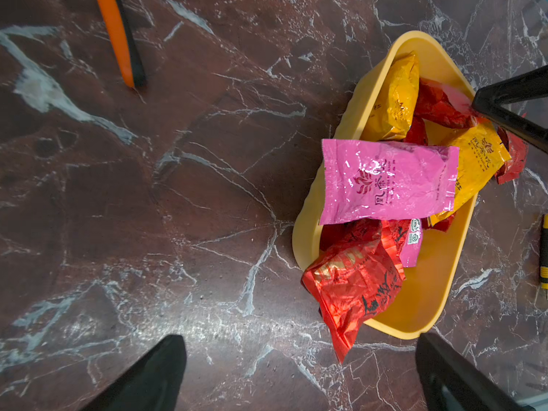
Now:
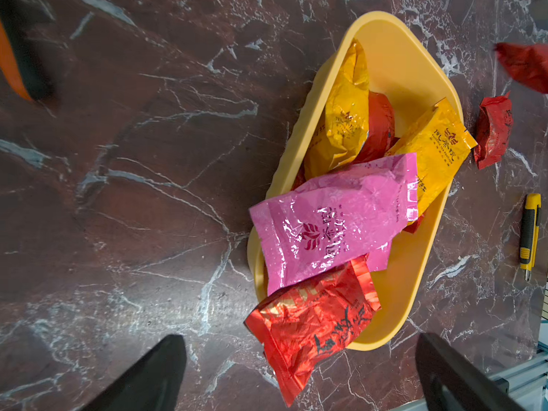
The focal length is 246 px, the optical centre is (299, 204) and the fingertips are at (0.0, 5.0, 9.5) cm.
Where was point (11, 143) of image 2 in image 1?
[110, 121]
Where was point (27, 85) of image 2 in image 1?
[134, 74]
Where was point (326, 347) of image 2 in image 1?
[372, 308]
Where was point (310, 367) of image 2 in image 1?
[358, 327]
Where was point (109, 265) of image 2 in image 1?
[174, 238]
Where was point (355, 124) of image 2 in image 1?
[403, 115]
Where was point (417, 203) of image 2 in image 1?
[453, 197]
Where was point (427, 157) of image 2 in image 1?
[464, 159]
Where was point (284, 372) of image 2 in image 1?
[333, 332]
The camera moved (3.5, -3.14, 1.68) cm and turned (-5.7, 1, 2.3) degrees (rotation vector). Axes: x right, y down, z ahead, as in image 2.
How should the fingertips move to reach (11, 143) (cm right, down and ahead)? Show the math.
Same point in image 1: (110, 121)
Lens distortion: small
With the camera's turn undone = (110, 121) rotated by (5.7, -1, -2.3) degrees = (92, 100)
Shift in x = 92 − 11 = 81 px
Pixels from centre = 92 − 299 = -207 px
Depth = (focal length × move right − pixels from centre × move ahead) ÷ shift = (246 × 3.5 − (-207) × 1.68) ÷ 81 = (861 − (-347.76)) ÷ 81 = 1208.76 ÷ 81 = 14.9 cm
Right of the camera ≈ -17.5 cm
Down from the camera ≈ -3.5 cm
Offset = (right, down, depth) − fingertips = (-17.5, -3.5, 14.9) − (0.0, 5.0, 9.5) = (-17.5, -8.5, 5.4) cm
Between the fingers? no
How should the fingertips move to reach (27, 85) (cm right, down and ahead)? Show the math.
Same point in image 1: (134, 74)
Lens distortion: small
With the camera's turn undone = (134, 74) rotated by (5.7, -1, -2.3) degrees = (112, 46)
Shift in x = 112 − 27 = 85 px
Pixels from centre = 112 − 299 = -187 px
Depth = (focal length × move right − pixels from centre × move ahead) ÷ shift = (246 × 3.5 − (-187) × 1.68) ÷ 85 = (861 − (-314.16)) ÷ 85 = 1175.16 ÷ 85 = 13.8 cm
Right of the camera ≈ -15.3 cm
Down from the camera ≈ -6.3 cm
Offset = (right, down, depth) − fingertips = (-15.3, -6.3, 13.8) − (0.0, 5.0, 9.5) = (-15.3, -11.3, 4.3) cm
Between the fingers? no
